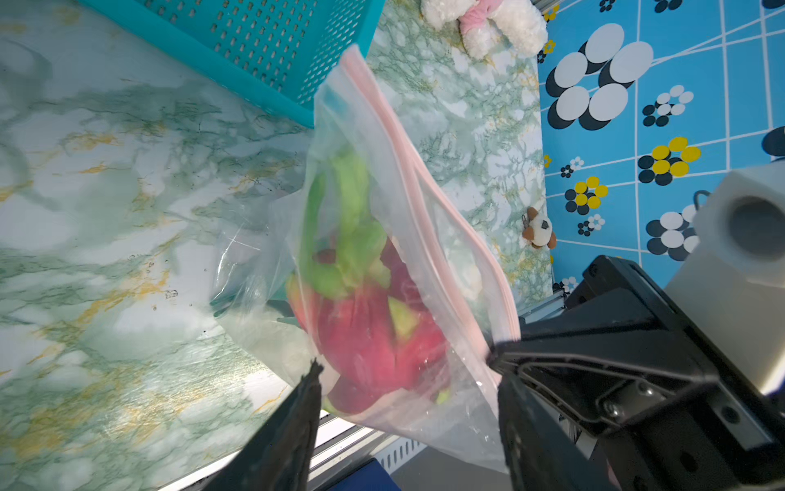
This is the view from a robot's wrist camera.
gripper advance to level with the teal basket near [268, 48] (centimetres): 30.4
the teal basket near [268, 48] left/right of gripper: left
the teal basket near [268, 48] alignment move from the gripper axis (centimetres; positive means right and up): -15.6, 12.1
